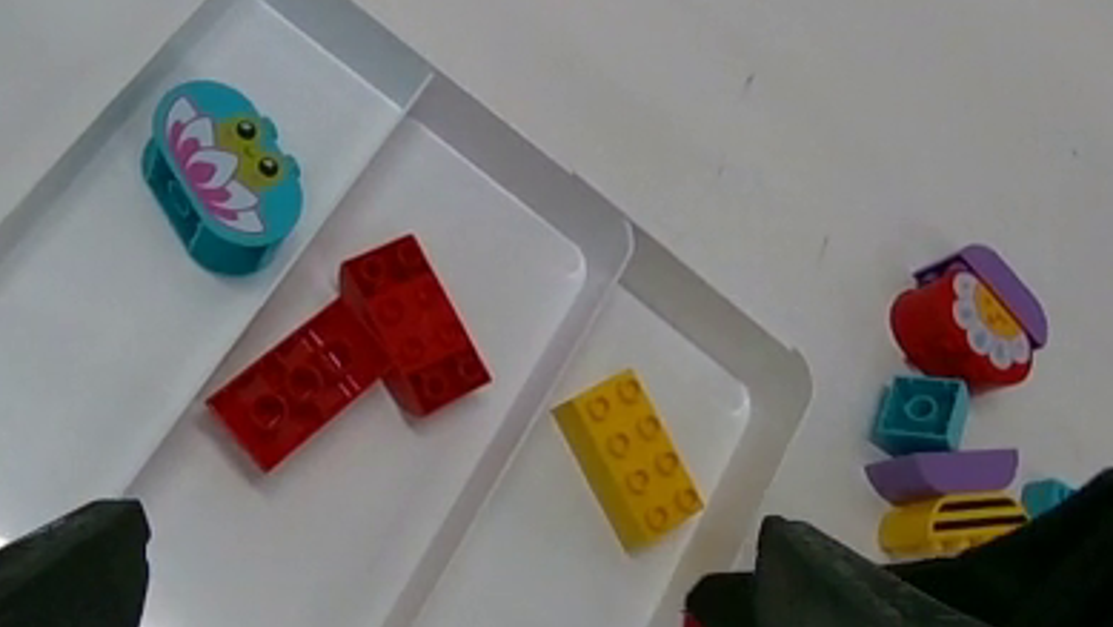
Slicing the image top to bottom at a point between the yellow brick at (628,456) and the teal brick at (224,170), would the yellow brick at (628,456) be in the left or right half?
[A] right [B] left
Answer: A
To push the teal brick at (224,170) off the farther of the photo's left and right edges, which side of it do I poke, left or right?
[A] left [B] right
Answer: A
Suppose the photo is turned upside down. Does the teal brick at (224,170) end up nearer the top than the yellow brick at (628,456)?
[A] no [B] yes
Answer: A
